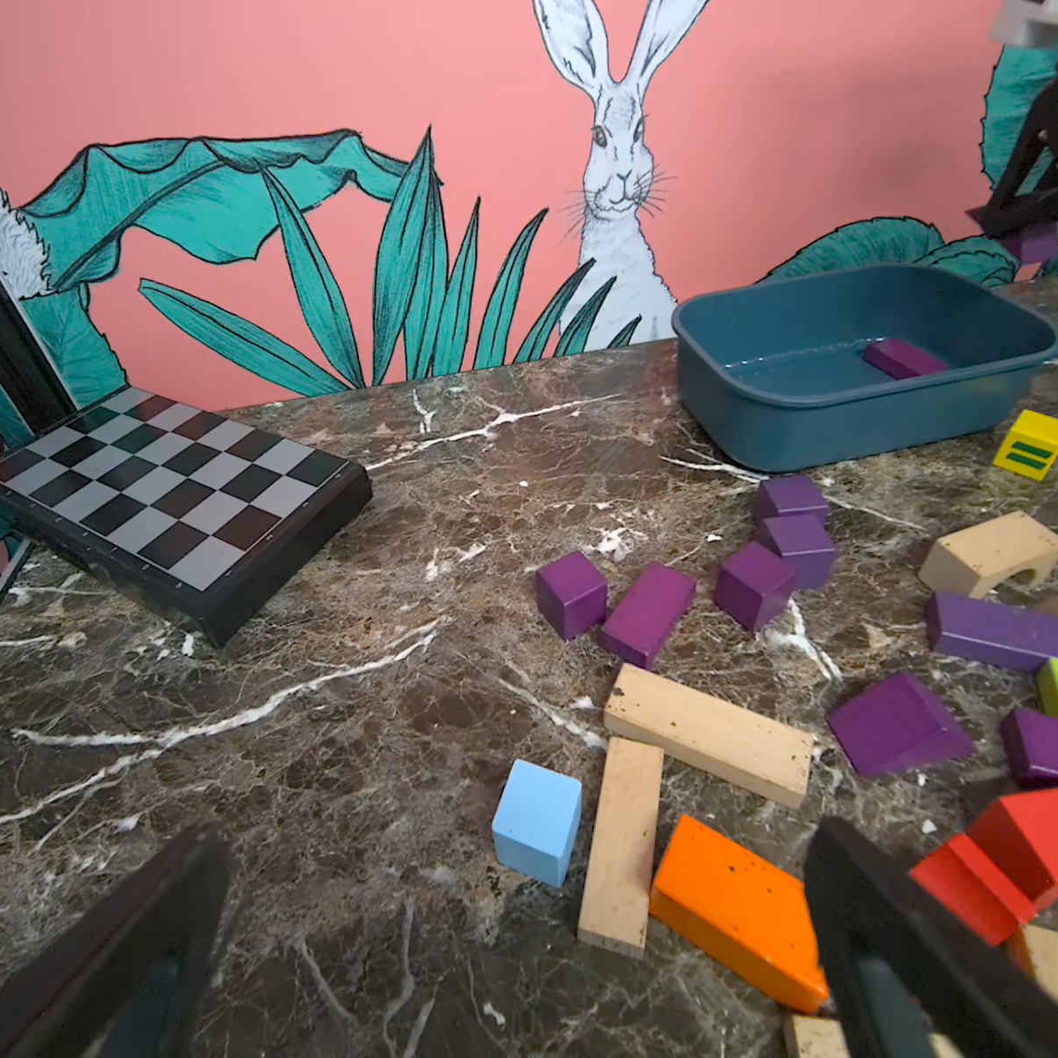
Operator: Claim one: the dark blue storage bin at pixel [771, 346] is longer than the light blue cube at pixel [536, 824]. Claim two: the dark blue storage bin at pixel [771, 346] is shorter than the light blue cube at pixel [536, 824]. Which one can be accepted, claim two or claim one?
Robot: Claim one
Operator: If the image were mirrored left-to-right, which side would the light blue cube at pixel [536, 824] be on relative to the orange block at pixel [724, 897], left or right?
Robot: Right
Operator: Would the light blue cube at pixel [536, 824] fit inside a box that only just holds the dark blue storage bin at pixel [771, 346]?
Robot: Yes
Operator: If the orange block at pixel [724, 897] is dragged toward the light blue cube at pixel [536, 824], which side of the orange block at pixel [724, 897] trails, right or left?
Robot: Right
